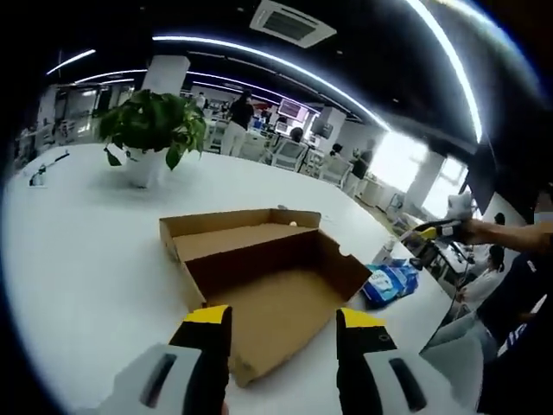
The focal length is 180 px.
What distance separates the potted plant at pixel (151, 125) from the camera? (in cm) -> Roughly 29.7 centimeters
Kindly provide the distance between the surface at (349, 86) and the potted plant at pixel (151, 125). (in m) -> Roughly 4.736 meters
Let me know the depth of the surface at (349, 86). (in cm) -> Roughly 329.3 centimeters
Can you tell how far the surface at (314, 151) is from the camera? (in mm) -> Roughly 3566 millimeters
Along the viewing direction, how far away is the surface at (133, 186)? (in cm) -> Roughly 40.6 centimeters
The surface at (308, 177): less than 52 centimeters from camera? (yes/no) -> No
